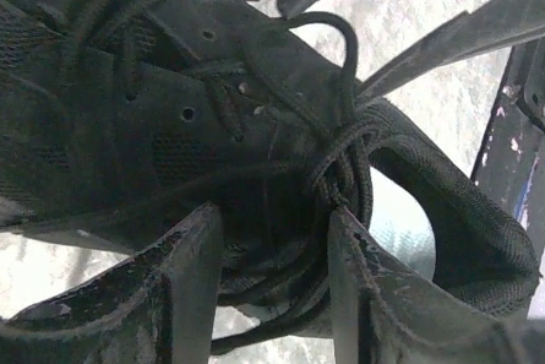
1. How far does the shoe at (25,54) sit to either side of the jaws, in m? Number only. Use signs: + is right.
-0.060
